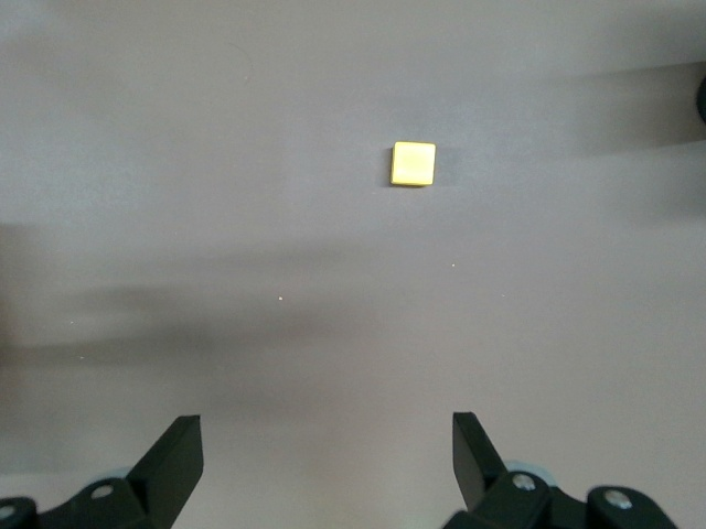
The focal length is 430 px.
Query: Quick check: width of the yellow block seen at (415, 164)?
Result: From the image, the width of the yellow block seen at (415, 164) is estimated at 56mm.
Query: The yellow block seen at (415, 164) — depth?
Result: The estimated depth of the yellow block seen at (415, 164) from the camera is 530mm.
